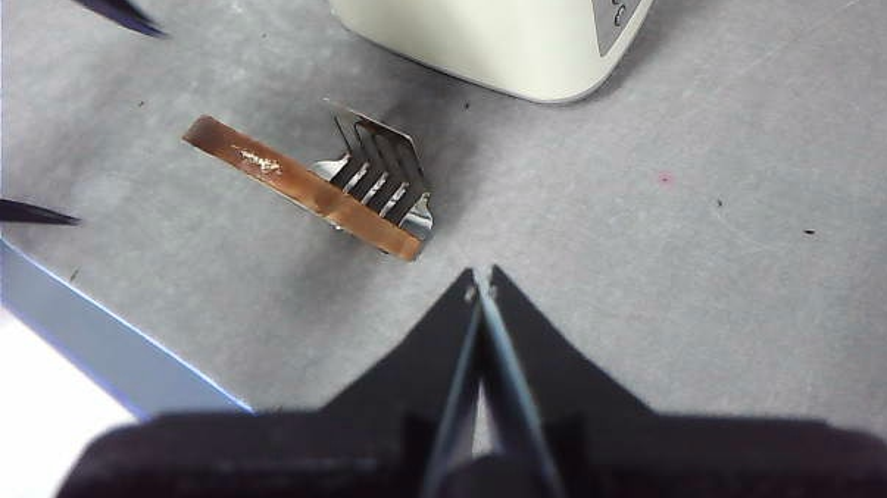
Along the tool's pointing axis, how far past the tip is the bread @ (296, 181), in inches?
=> 8.2
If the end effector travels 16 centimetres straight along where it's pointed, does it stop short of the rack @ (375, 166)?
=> yes
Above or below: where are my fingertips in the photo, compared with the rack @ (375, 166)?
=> below
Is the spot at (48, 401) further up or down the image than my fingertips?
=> down
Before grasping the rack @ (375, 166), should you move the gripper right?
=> no
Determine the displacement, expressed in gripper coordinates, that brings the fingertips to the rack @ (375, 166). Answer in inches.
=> left by 3.1, then down by 4.3, then forward by 13.5
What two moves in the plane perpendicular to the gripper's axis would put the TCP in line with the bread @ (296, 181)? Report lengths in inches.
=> left by 3.8, then down by 2.5
